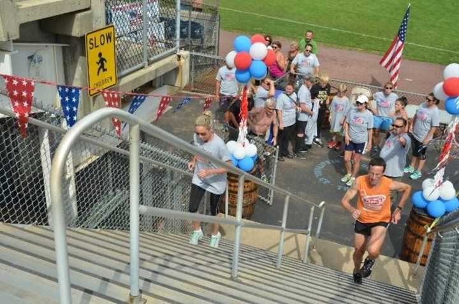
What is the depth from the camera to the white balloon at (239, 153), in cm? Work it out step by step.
Edges: (239, 144), (239, 159)
True size across the line of sight ≈ 24.4 cm
Size in the image = 159 − 144 = 15 px
Focal length ≈ 480 px
Depth = focal length × true size / size in the image = 480 × 24.4 / 15 = 780.8 cm
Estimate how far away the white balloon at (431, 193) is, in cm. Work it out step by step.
Edges: (422, 193), (439, 193)
True size across the line of sight ≈ 24.1 cm
Size in the image = 439 − 422 = 17 px
Depth = focal length × true size / size in the image = 480 × 24.1 / 17 = 680.5 cm
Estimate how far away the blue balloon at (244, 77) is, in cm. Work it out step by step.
Edges: (234, 76), (251, 76)
True size across the line of sight ≈ 26.9 cm
Size in the image = 251 − 234 = 17 px
Depth = focal length × true size / size in the image = 480 × 26.9 / 17 = 759.5 cm
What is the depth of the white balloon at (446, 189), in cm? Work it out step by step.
Edges: (447, 180), (447, 200)
True size across the line of sight ≈ 29.8 cm
Size in the image = 200 − 180 = 20 px
Depth = focal length × true size / size in the image = 480 × 29.8 / 20 = 715.2 cm
